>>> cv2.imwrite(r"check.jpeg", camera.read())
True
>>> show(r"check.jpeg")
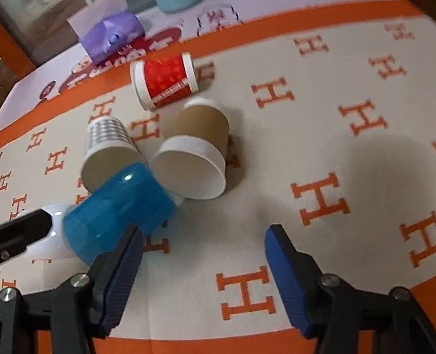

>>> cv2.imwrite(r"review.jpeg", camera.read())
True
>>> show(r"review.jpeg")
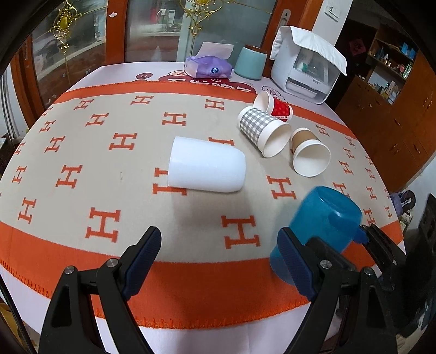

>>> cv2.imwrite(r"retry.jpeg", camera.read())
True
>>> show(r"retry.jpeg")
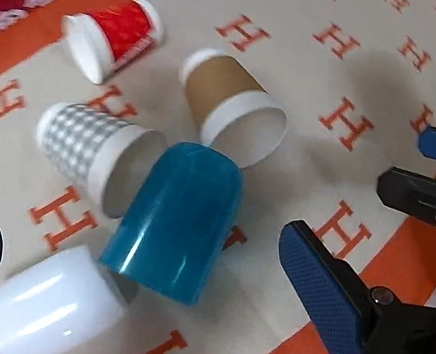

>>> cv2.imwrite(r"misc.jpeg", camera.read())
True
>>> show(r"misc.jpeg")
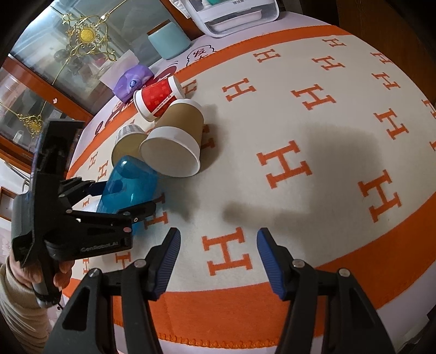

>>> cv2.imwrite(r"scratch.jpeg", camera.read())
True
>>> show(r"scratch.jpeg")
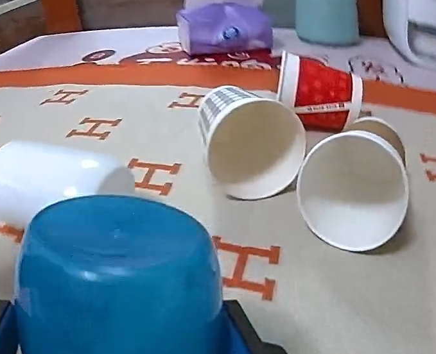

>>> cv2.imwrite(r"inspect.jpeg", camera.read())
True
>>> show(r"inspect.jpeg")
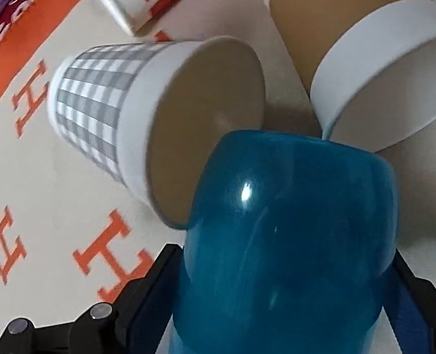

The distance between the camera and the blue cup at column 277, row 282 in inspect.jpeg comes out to 7.6 cm.
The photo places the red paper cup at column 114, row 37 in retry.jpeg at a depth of 25.9 cm.
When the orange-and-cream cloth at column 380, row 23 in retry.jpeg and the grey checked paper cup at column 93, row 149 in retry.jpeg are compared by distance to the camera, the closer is the grey checked paper cup.
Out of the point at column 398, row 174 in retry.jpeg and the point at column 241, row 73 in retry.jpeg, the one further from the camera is the point at column 241, row 73 in retry.jpeg.
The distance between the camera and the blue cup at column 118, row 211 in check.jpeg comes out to 21.6 cm.
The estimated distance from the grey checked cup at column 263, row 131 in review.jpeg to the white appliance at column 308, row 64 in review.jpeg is 51.4 cm.
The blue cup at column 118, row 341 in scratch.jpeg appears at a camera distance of 8.4 cm.
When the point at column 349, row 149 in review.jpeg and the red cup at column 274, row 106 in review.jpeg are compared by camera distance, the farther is the point at column 349, row 149 in review.jpeg.
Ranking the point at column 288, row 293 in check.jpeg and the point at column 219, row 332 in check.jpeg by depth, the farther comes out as the point at column 219, row 332 in check.jpeg.
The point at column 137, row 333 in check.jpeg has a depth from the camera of 20.9 cm.
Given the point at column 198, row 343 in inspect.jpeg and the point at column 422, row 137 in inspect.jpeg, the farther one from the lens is the point at column 422, row 137 in inspect.jpeg.
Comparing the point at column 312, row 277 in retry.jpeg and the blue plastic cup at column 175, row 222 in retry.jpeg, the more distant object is the blue plastic cup at column 175, row 222 in retry.jpeg.
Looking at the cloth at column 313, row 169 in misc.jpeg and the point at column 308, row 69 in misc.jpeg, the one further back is the point at column 308, row 69 in misc.jpeg.
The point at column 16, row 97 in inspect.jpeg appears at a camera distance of 21.9 cm.
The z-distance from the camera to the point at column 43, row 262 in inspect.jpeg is 18.2 cm.
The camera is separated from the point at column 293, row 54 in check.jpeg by 33.2 cm.
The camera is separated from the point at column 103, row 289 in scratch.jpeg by 8.2 cm.
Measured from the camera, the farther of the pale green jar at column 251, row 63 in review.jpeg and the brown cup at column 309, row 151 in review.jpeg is the pale green jar.
